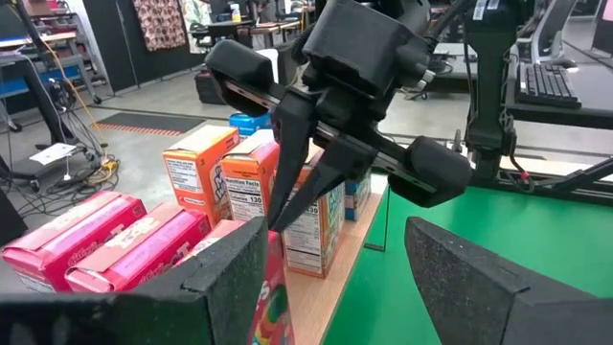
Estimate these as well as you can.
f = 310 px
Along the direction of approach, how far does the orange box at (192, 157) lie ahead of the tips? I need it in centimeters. about 18.0 centimeters
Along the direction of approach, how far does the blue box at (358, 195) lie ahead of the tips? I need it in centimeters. about 23.9 centimeters
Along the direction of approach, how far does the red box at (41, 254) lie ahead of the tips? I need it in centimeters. about 5.6 centimeters
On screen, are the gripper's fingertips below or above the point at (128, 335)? above
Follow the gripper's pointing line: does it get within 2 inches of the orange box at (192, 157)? no
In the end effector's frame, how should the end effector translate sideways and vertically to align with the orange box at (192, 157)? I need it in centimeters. 11.9 centimeters left / 2.7 centimeters down
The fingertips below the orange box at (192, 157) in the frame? yes
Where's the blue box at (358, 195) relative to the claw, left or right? right
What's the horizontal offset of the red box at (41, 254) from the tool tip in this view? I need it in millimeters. 167 millimeters left
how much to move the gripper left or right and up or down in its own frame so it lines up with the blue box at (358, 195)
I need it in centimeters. 4.7 centimeters right / 9.1 centimeters down
